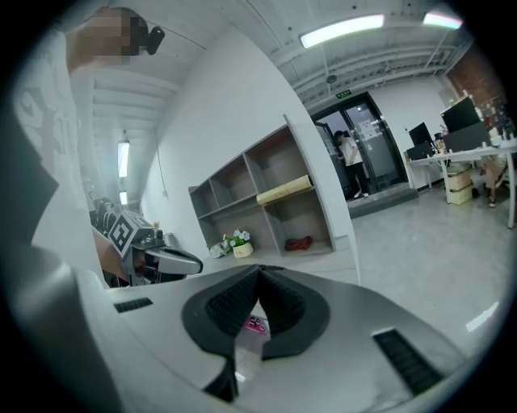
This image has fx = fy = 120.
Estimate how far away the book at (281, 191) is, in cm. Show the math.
True span ≈ 22.3 cm
Endpoints: (257, 200), (310, 181)
Apparent span = √((310 - 257)² + (200 - 181)²) = 56 px
Distance from the camera = focal length × true span / apparent span = 120 × 22.3 / 56 = 47.8 cm
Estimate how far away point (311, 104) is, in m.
2.174
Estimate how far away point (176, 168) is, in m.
1.246
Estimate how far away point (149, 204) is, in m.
2.297
